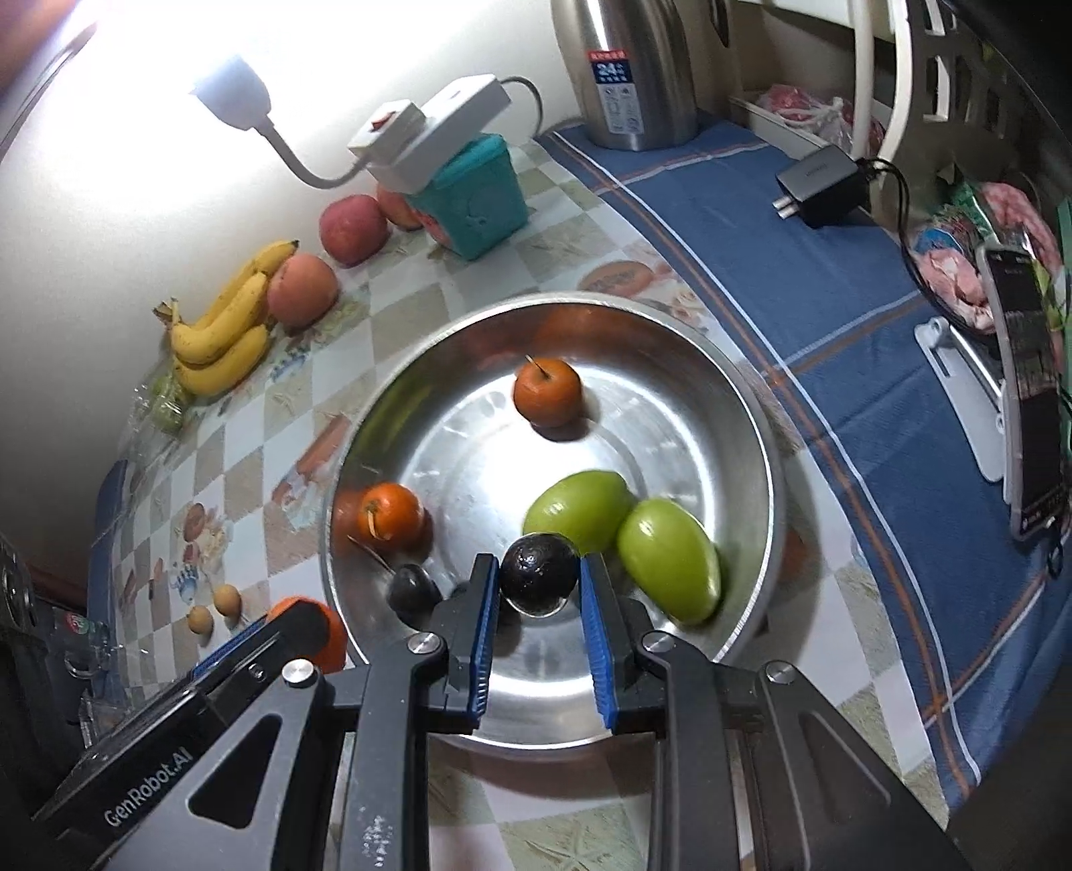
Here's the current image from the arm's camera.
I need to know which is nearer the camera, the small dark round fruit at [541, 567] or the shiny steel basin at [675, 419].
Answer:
The small dark round fruit.
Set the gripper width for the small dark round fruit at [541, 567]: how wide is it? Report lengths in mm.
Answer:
~23mm.
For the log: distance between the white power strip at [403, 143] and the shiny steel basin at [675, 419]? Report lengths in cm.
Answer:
~24.5cm.
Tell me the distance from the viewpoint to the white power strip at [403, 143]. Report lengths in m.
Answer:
~0.200m.
